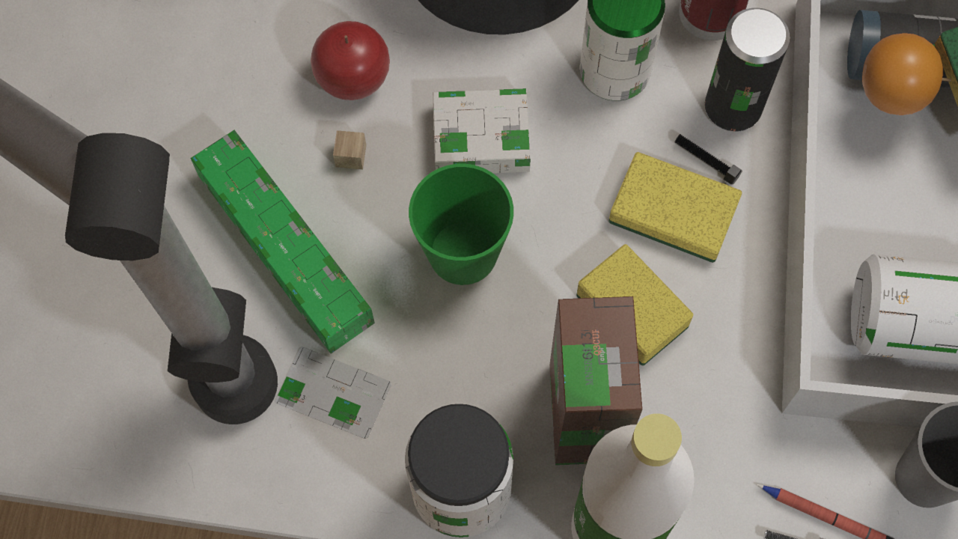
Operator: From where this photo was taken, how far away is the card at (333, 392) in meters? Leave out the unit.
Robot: 1.21
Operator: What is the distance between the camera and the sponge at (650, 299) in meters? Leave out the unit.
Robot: 1.21
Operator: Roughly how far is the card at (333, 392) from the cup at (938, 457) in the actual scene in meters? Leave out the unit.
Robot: 0.51
